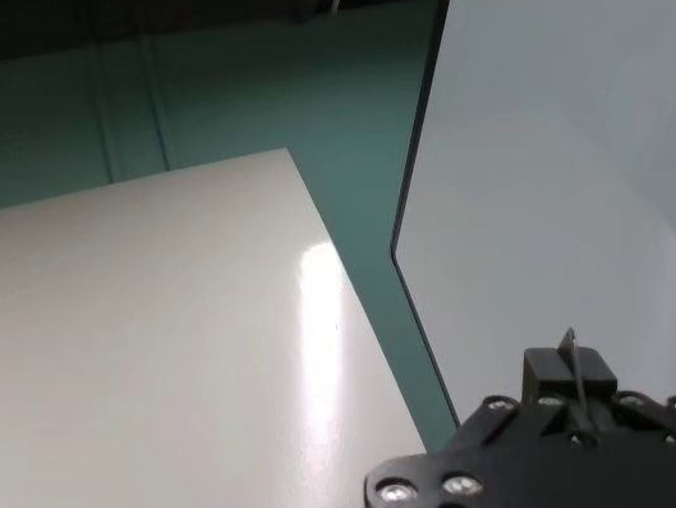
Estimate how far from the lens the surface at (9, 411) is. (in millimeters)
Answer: I'd say 1341 millimeters.
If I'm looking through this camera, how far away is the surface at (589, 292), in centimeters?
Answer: Around 50.5 centimeters.
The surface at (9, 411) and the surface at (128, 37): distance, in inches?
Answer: Close to 45.9 inches.
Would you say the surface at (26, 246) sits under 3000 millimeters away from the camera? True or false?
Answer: true
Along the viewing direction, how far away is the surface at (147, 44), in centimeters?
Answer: About 214.0 centimeters from the camera.
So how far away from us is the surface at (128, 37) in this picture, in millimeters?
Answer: I'd estimate 2135 millimeters.
